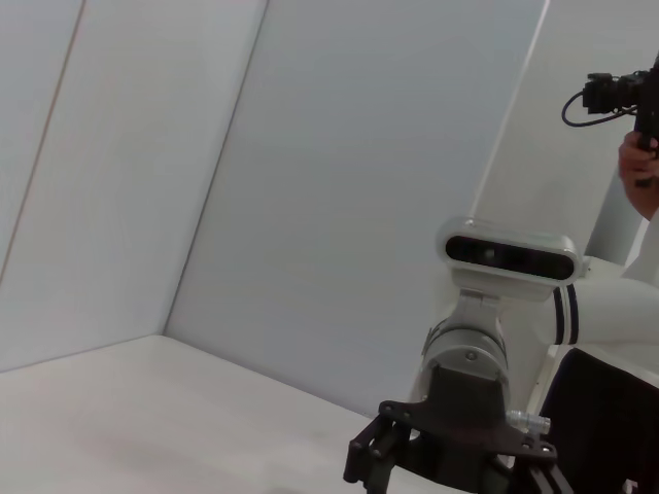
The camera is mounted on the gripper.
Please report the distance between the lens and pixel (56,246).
69.2 centimetres

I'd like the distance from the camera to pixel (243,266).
96.4 centimetres

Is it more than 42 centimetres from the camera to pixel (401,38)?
yes

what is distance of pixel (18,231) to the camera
62.9 centimetres

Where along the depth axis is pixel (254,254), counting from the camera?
95.8 centimetres

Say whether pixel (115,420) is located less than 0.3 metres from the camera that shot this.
no

